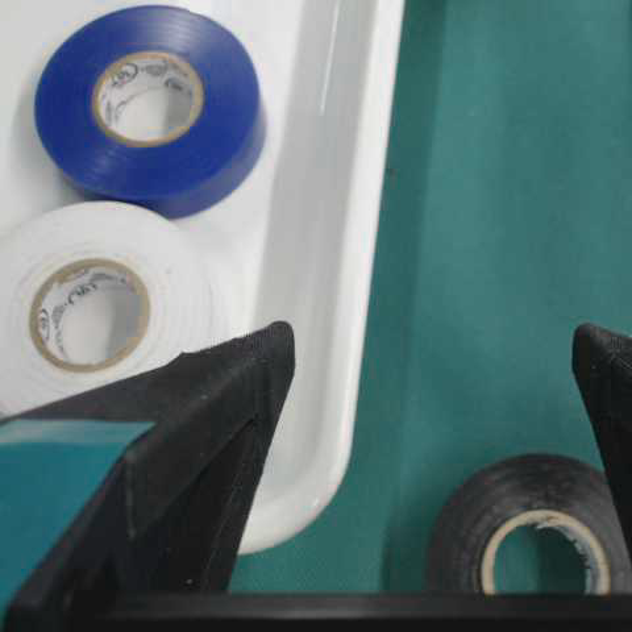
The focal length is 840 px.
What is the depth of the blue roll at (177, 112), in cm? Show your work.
Real span ≈ 7.8 cm
Endpoints: (41, 75), (264, 137)
Span in pixels = √((264 - 41)² + (137 - 75)²) = 231 px
Depth = focal length · real span / span in pixels = 840 · 7.8 / 231 = 28.4 cm
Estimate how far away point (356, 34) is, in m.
0.287
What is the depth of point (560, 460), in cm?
25.0
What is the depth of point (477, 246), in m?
0.290
